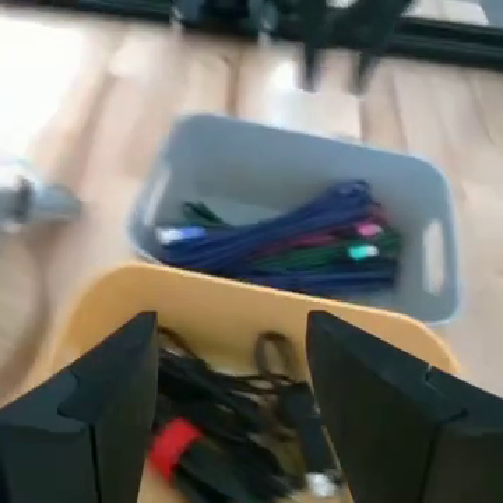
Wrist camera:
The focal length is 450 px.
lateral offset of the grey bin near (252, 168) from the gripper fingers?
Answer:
0.034 m right
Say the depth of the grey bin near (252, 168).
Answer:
0.357 m
